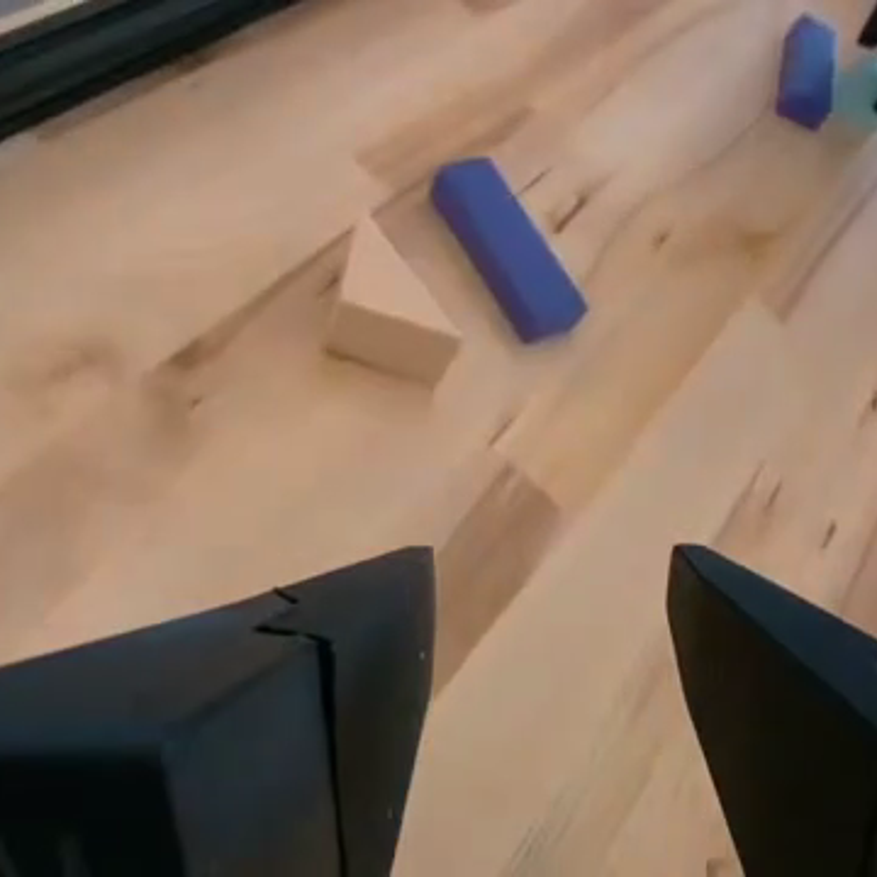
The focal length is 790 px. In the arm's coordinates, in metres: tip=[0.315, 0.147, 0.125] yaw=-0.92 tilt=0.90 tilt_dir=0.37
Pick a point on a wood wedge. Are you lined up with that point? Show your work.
Wood wedge: at (393, 313)
Where the gripper would land if lowered straight down: (360, 733)
Gap right in the image ≈ -0.006 m (as if seen from straight overhead; perspective puts the point's pixel right of the landing spot)
Gap up in the image ≈ 0.121 m
Image right, in the arm's axes = (cos(yaw), sin(yaw)) = (cos(-0.92), sin(-0.92)) = (0.606, -0.796)
Image up, in the arm's axes = (-sin(yaw), cos(yaw)) = (0.796, 0.606)
Move = gap right × image right + gap up × image up = -0.006 × (0.606, -0.796) + 0.121 × (0.796, 0.606) = (0.093, 0.078) m
New position = tip + move = (0.315, 0.147) + (0.093, 0.078) = (0.408, 0.225) m
Distance to move = √(0.093² + 0.078²) = 0.121 m
Lined up (within 0.02 m)? 0.121 ≥ 0.02, so no
